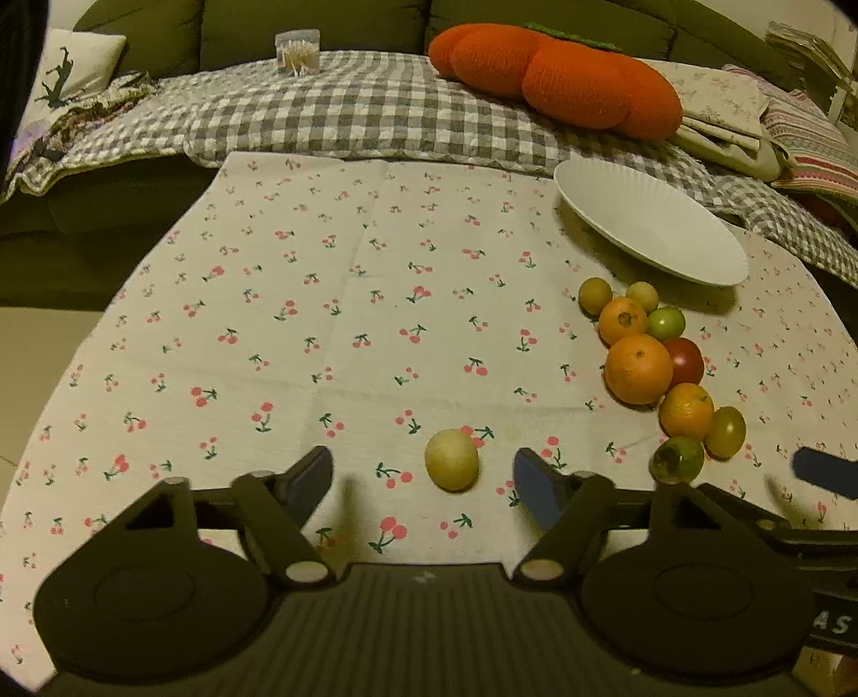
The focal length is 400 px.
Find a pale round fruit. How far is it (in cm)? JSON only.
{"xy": [451, 455], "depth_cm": 17.1}
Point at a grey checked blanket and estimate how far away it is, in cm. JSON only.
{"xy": [370, 102], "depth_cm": 37.4}
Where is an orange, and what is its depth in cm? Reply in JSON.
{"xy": [638, 366], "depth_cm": 19.7}
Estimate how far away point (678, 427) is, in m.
0.190
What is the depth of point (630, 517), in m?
0.083
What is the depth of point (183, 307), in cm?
23.7
